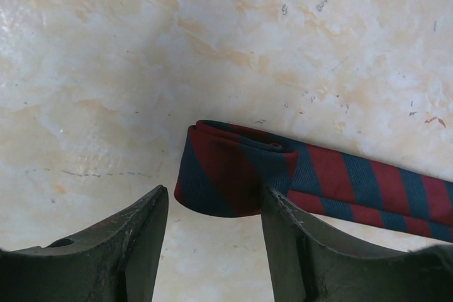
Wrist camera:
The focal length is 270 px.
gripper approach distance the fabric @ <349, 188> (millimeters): 23
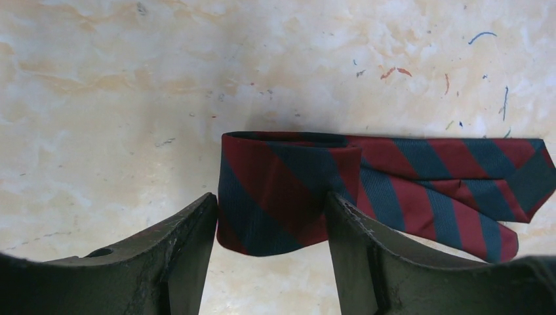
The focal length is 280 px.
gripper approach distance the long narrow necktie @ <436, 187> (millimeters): 35
